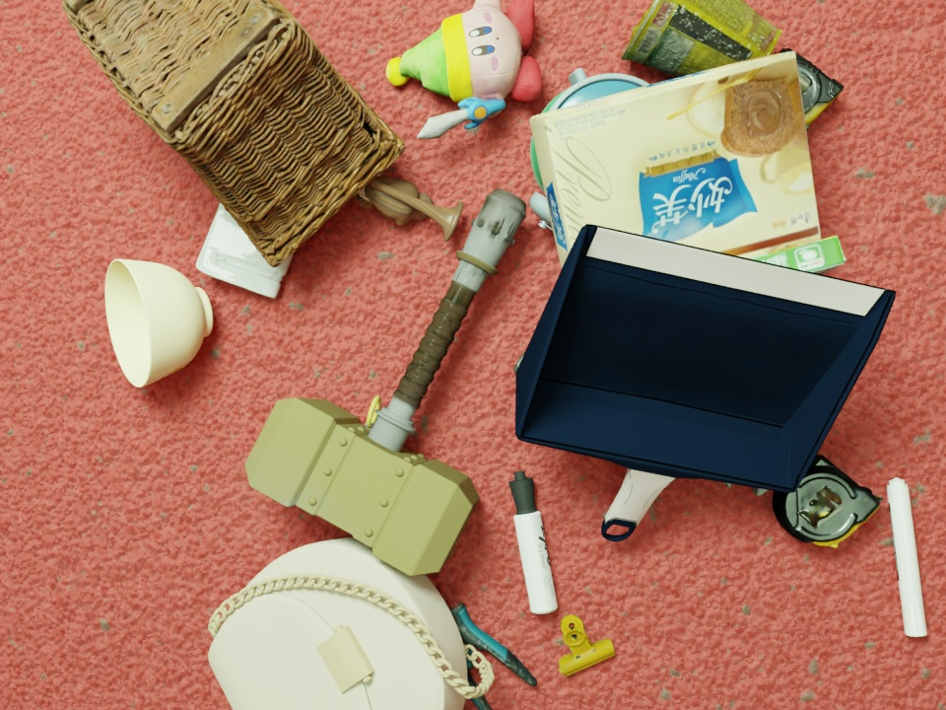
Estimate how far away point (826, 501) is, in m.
0.749
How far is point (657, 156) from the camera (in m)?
0.707
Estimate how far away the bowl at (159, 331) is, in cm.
84.3
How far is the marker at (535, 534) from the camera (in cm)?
81.3
